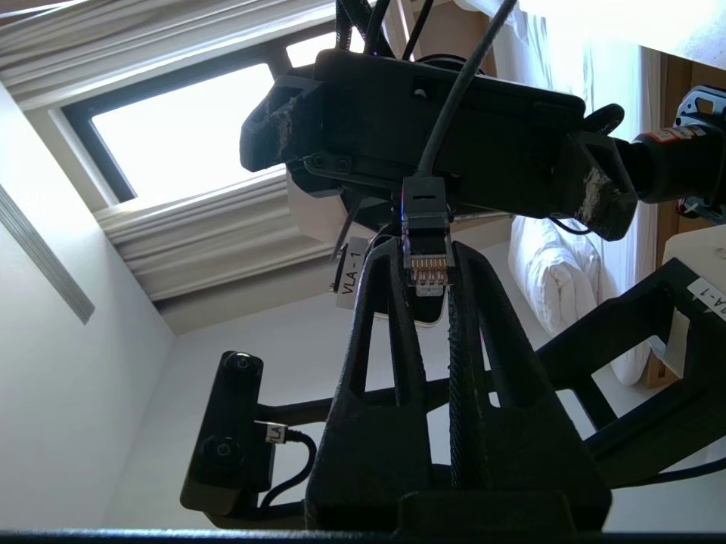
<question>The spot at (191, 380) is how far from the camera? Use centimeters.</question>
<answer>265.1</answer>
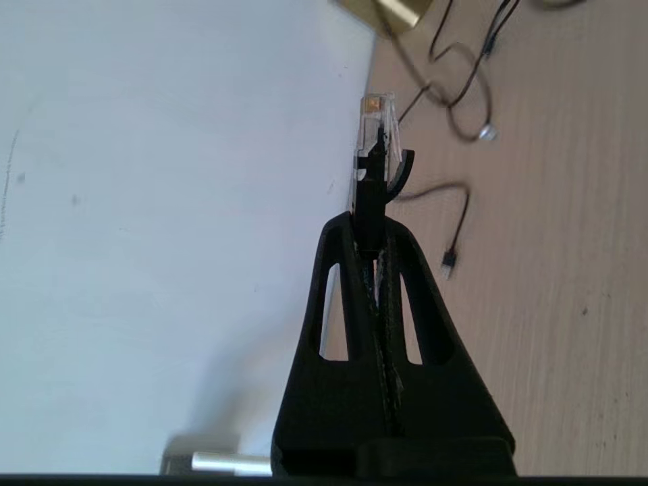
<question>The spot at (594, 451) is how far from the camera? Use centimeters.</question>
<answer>32.2</answer>
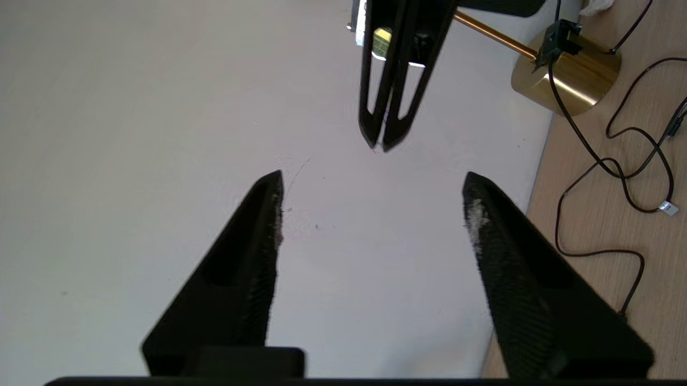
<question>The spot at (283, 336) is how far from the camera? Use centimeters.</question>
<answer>48.0</answer>
